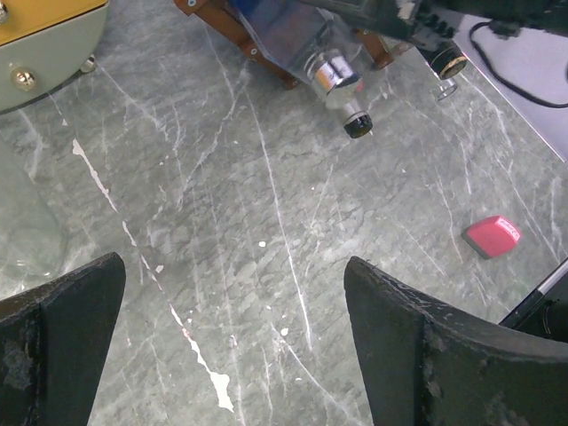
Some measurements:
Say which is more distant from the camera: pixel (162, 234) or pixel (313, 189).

Pixel (313, 189)

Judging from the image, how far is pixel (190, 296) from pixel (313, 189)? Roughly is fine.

~0.19 m

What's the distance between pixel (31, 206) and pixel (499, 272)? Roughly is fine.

~0.51 m

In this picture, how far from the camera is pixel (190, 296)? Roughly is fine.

~0.38 m

